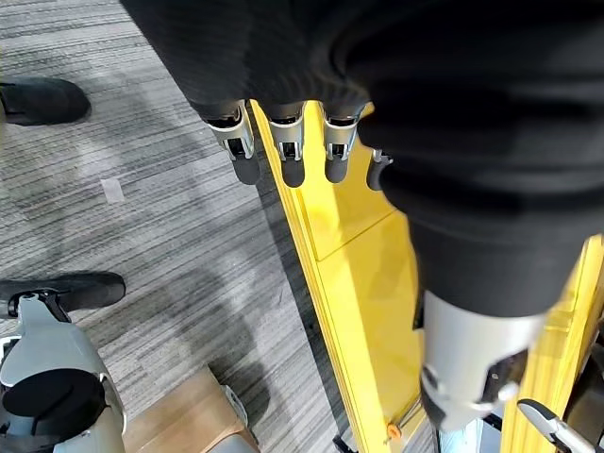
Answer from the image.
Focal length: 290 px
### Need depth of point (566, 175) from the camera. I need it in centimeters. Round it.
4 cm

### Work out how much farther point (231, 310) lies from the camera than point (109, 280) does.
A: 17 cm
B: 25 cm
A

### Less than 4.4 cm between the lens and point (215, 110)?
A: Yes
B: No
B

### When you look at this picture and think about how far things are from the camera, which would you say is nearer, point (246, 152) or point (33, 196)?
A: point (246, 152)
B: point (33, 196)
A

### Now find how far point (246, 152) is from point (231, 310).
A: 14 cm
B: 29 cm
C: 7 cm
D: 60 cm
D

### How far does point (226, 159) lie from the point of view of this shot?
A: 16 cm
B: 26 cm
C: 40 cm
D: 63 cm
D

